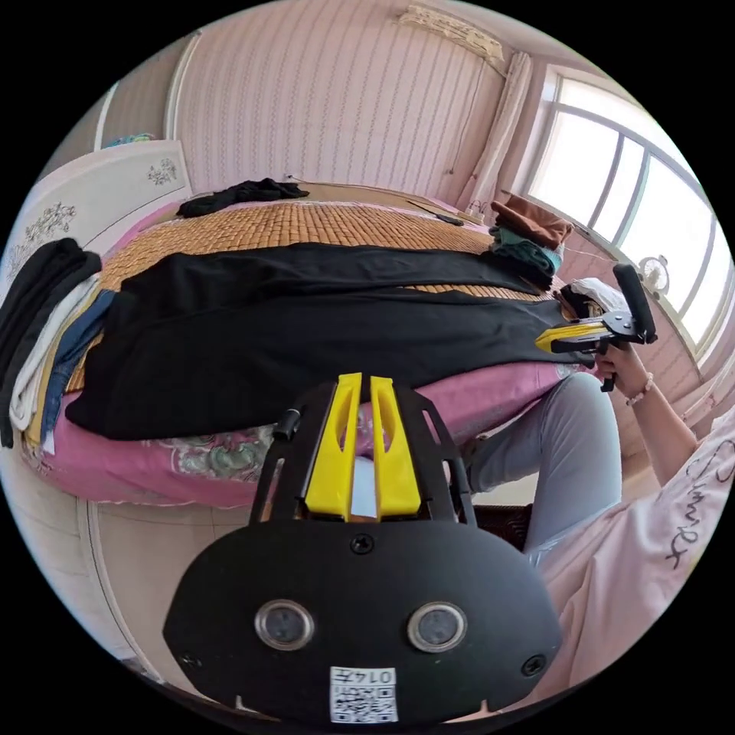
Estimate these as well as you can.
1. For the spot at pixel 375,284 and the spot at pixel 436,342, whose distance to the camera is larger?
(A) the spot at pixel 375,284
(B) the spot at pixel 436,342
(A)
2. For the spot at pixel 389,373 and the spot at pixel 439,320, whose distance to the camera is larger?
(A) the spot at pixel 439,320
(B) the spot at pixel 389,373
(A)
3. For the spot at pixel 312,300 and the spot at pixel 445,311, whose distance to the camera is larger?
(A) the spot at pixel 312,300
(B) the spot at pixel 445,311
(B)
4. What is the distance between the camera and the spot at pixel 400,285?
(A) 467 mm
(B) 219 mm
(A)
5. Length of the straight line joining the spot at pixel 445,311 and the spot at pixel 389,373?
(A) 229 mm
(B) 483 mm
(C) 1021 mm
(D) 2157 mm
(A)
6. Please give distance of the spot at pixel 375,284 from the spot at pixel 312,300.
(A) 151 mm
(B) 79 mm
(A)
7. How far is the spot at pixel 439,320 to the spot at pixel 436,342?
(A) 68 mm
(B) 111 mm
(A)
